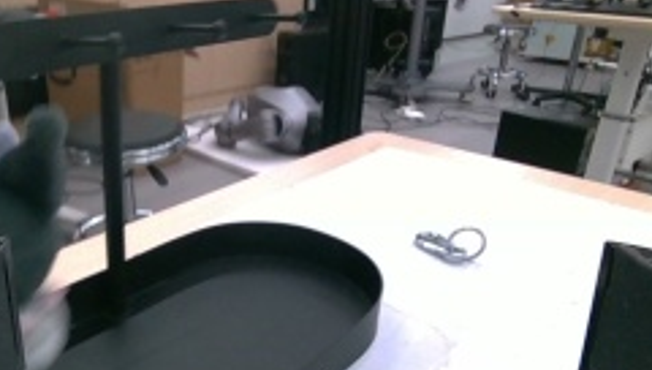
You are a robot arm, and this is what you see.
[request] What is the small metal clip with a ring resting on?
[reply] It is resting on the white tabletop.
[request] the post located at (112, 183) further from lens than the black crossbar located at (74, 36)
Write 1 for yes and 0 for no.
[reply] 1
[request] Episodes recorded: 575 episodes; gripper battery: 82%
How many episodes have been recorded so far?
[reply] 575 episodes have been recorded so far.
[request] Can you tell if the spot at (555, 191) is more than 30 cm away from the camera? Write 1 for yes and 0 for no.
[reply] 1
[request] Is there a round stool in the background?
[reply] Yes, there is.
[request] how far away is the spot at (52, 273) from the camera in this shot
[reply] 44.3 cm
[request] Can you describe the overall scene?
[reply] A white table with a light wood edge holds a black stand with a rounded tray-like base and a small metal clip with a ring. Behind it is a cluttered workspace with a round stool, cardboard, cables on the floor and wheeled furniture.
